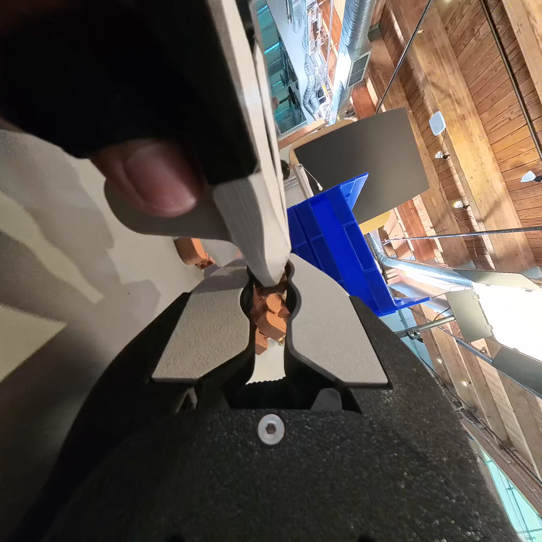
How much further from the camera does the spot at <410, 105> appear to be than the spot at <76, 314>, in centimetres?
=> 389.4 cm
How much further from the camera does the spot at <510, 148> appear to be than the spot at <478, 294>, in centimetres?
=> 193.8 cm
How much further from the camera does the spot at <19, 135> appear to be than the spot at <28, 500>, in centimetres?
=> 4.0 cm
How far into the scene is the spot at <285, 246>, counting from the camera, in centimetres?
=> 9.1 cm
